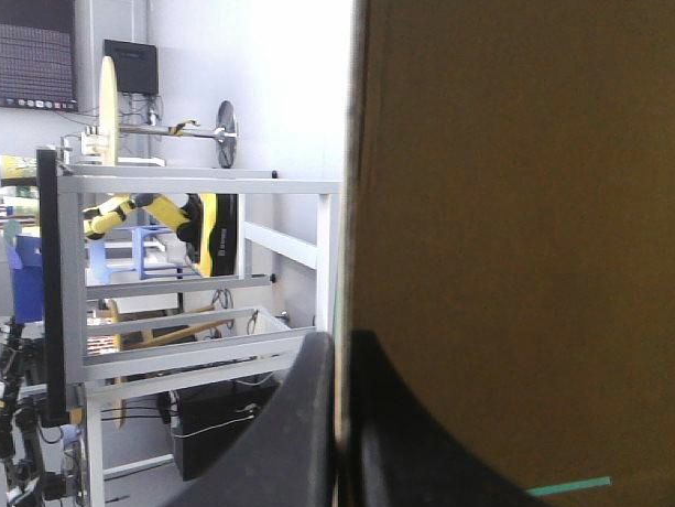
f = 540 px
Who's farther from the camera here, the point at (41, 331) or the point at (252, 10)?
The point at (252, 10).
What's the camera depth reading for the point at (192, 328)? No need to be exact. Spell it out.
Nine feet.
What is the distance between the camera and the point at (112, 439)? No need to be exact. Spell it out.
Eight feet.
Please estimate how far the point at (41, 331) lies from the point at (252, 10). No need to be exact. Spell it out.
Six feet.
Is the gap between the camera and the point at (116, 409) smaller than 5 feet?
No.
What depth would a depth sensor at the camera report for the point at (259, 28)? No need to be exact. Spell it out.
Eight feet.
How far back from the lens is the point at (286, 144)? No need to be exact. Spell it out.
Eight feet.
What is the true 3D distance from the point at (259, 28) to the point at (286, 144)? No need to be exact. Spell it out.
Two feet.
